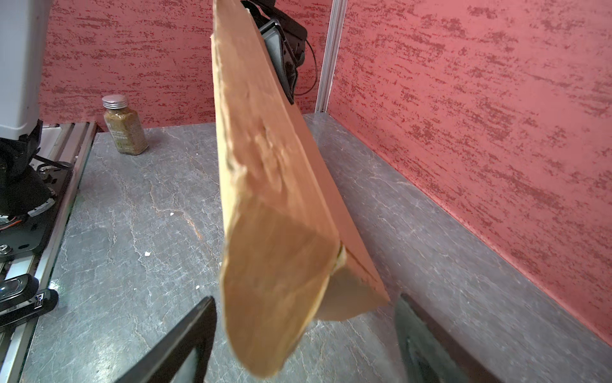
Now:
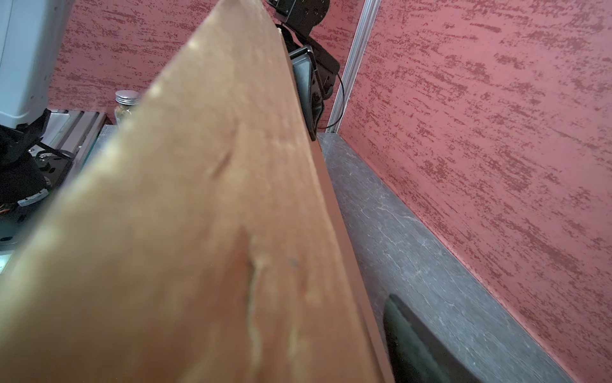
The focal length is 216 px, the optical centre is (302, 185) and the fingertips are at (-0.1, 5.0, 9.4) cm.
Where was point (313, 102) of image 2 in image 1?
[288, 71]
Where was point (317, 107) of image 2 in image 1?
[292, 74]
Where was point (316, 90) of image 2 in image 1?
[288, 59]
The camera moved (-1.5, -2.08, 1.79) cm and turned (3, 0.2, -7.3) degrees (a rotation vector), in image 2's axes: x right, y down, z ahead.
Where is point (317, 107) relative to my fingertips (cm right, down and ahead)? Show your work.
Match in image 1: (292, 74)
Lens distortion: small, but non-square pixels can throw off triangulation
Depth ~ 26.4 cm
Right of the camera ~ 1.9 cm
Down from the camera ~ -9.0 cm
From the fingertips = (right, down, depth) - fingertips = (1.9, -9.0, 26.4) - (-0.1, 5.0, 9.4) = (2.0, -14.0, 17.0) cm
Between the fingers? no
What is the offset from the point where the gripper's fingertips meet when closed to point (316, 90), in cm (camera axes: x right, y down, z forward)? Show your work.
Match in image 1: (288, 59)
Lens distortion: small, but non-square pixels can throw off triangulation
Depth ~ 26.0 cm
Right of the camera ~ 1.7 cm
Down from the camera ~ -10.8 cm
From the fingertips = (right, down, depth) - fingertips = (1.7, -10.8, 26.0) - (-0.1, 5.0, 9.4) = (1.8, -15.8, 16.6) cm
Between the fingers? no
